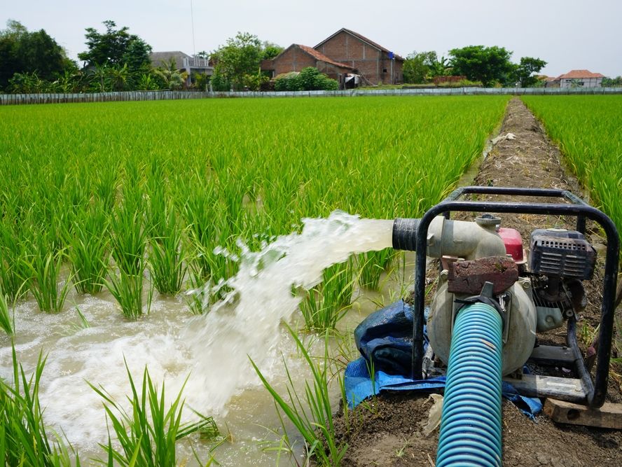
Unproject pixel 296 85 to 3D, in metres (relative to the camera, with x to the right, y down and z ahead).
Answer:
(-1.01, -10.35, 35.38)

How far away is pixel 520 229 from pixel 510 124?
7242mm

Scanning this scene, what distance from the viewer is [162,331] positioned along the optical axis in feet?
6.52

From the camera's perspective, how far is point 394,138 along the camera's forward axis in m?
6.32

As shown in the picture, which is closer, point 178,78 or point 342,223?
point 342,223

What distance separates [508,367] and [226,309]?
3.85ft

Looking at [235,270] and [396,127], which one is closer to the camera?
[235,270]

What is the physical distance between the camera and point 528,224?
117 inches

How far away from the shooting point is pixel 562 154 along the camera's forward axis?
6.32 m

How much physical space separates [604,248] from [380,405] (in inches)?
95.9

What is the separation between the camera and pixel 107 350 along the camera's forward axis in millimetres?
1834

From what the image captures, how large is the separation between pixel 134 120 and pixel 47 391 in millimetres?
8793

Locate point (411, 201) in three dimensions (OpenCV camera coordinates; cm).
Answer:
(61, -19, 305)

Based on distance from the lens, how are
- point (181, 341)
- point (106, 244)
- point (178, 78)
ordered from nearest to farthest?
point (181, 341), point (106, 244), point (178, 78)

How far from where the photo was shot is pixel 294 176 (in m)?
3.43

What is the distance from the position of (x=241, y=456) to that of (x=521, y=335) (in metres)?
0.78

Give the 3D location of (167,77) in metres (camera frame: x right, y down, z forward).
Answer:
(-10.92, -11.90, 38.50)

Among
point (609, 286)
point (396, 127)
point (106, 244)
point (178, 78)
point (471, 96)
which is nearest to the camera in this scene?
point (609, 286)

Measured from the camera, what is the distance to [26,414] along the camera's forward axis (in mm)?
1005

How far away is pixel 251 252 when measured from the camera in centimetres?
221

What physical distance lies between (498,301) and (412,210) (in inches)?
69.0

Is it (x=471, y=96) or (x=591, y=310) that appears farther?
(x=471, y=96)

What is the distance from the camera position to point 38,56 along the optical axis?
1443 inches
